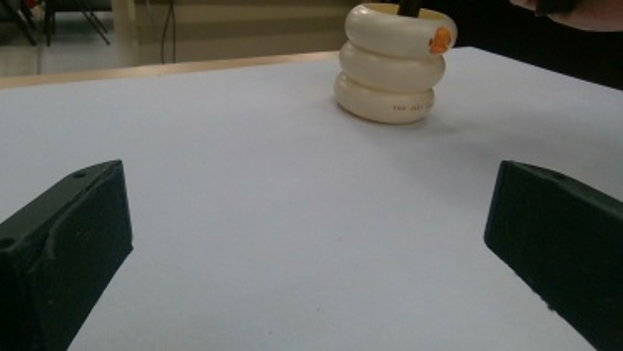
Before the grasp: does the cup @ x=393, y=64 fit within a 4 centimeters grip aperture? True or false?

false

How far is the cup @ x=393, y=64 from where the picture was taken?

The camera is 32 centimeters from the cup @ x=393, y=64.

